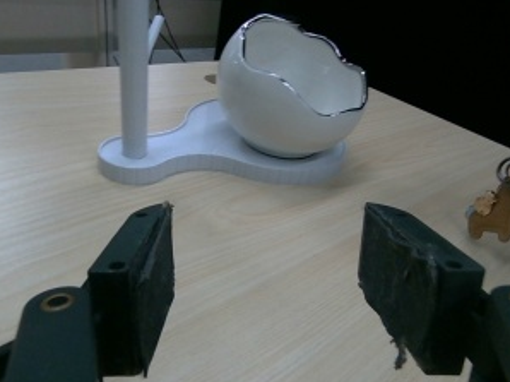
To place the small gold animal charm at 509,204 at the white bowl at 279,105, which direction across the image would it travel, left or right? left
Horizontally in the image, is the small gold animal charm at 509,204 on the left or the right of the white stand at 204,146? right
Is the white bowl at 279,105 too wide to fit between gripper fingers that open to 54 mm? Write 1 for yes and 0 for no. 1
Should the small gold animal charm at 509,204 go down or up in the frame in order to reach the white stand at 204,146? up
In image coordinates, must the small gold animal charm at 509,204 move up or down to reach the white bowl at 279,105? up
